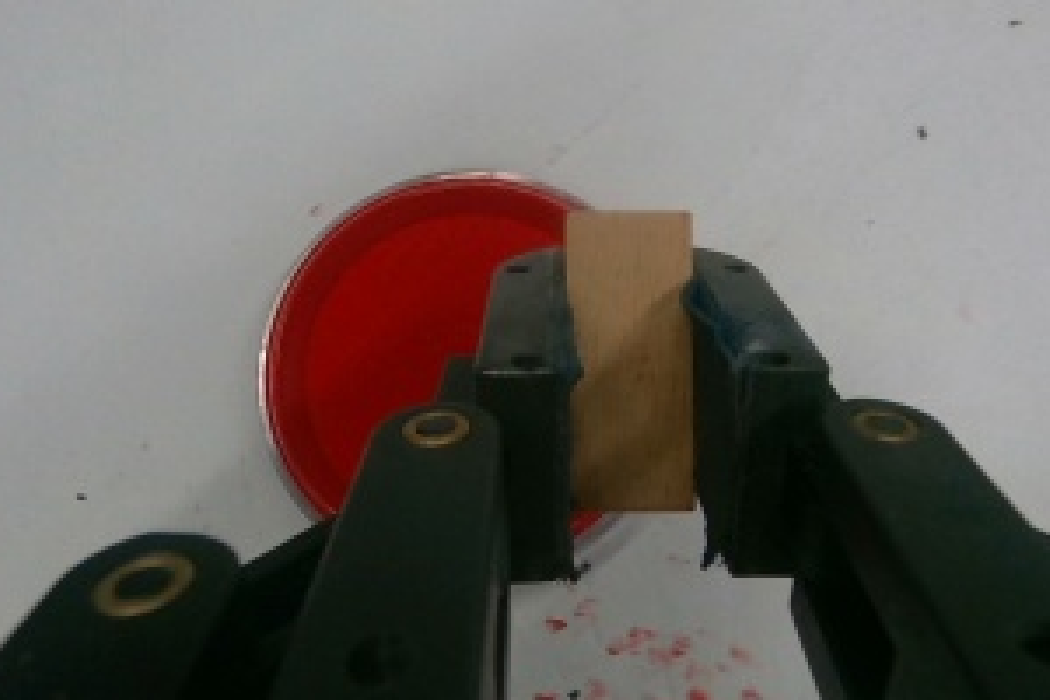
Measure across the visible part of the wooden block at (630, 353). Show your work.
Actual span ≈ 3.9 cm
Edge pixels: (630, 215), (630, 509)
Span in the image = 509 − 215 = 294 px
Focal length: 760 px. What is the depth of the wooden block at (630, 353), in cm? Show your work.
Distance from the camera = focal length × actual span ÷ span in the image = 760 × 3.9 ÷ 294 = 10.1 cm
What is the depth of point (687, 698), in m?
0.149
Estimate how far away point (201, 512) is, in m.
0.154
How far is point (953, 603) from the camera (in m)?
0.056
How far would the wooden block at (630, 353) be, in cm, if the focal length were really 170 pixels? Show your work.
Distance from the camera = focal length × actual span ÷ span in the image = 170 × 3.9 ÷ 294 = 2.3 cm
